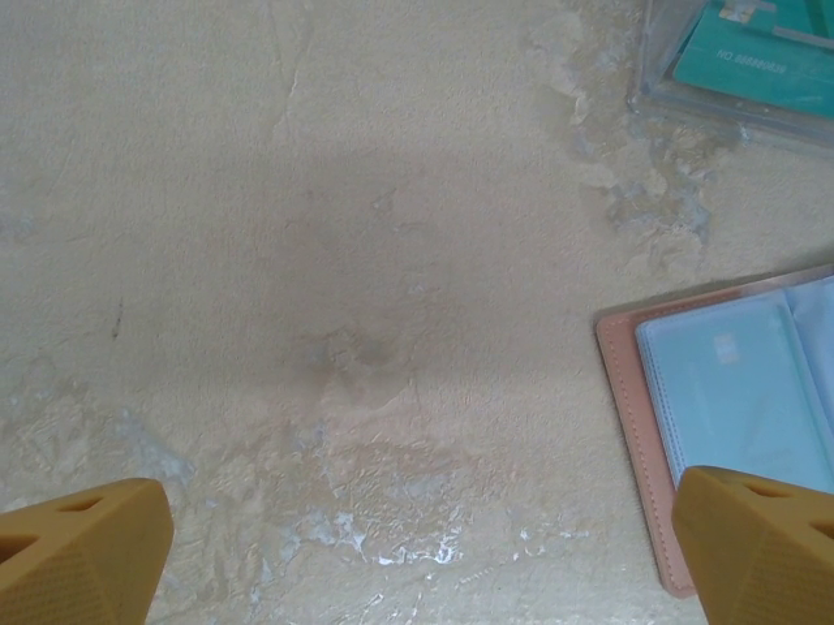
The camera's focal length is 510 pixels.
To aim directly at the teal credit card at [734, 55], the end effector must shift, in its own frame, up.
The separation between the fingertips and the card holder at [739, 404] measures 0.15 m.
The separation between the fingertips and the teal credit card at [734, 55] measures 0.20 m.
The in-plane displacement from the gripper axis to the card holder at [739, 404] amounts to 0.12 m to the right and 0.04 m down.
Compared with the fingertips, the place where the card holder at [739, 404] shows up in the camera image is higher.
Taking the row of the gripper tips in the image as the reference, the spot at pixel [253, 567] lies below it.
